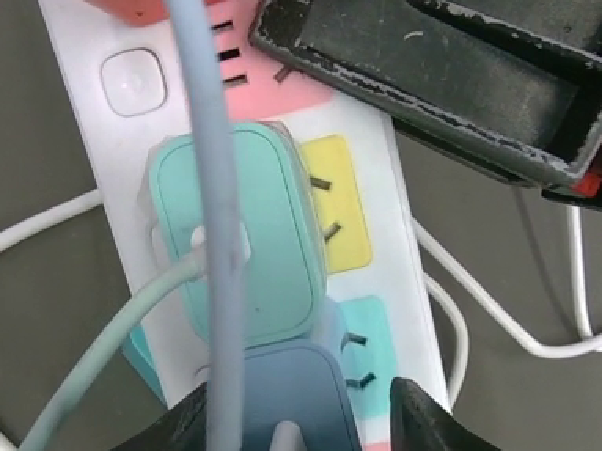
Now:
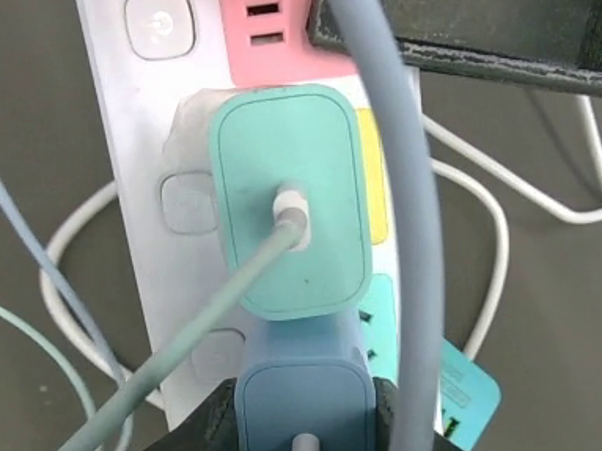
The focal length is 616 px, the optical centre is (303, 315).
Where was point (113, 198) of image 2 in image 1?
[35, 232]
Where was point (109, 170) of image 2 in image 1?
[39, 199]
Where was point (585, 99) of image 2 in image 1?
[577, 224]
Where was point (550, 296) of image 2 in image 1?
[500, 427]
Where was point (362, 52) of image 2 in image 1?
moved
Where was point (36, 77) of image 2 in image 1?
out of view
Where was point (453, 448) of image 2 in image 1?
on the gripper
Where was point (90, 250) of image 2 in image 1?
out of view
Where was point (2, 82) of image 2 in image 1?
out of view
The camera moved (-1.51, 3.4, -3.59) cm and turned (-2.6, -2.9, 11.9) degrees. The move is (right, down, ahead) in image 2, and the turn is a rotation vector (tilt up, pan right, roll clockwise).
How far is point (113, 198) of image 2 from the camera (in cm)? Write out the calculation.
Match in image 1: (35, 232)
Lens distortion: small
With the camera's turn undone = (35, 232) rotated by (2.6, 2.9, -11.9) degrees = (56, 259)
Shift in y = 259 - 198 = 61 px
Pixels from centre = 259 - 315 = -56 px
Depth = (focal length × move down - pixels from centre × move ahead) / shift = (616 × 3.4 - (-56) × (-3.59)) / 61 = (2094.4 - 201.04) / 61 = 1893.36 / 61 = 31.0 cm
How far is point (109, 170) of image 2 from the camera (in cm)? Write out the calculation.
Match in image 1: (39, 199)
Lens distortion: small
With the camera's turn undone = (39, 199) rotated by (2.6, 2.9, -11.9) degrees = (52, 226)
Shift in x = 52 - 109 = -57 px
Pixels from centre = 52 - 303 = -251 px
Depth = (focal length × move right - pixels from centre × move ahead) / shift = (616 × (-1.51) - (-251) × (-3.59)) / (-57) = (-930.16 - 901.09) / (-57) = -1831.25 / (-57) = 32.1 cm
